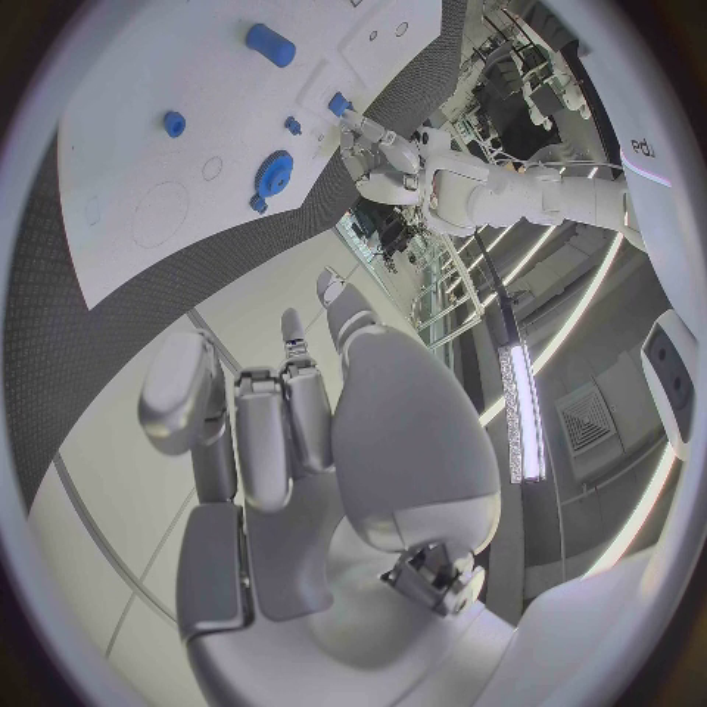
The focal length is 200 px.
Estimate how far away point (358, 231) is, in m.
1.911
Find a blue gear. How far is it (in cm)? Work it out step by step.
Location: (273, 176)
Edge pixels: (263, 196), (285, 152)
Apparent span = sqrt((285 - 263)**2 + (196 - 152)**2) = 49 px
Physical span ~ 5.7 cm
Depth = focal length * physical span / apparent span = 200 * 5.7 / 49 = 23.3 cm
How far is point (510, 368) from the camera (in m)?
0.540
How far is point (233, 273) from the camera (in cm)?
36.9
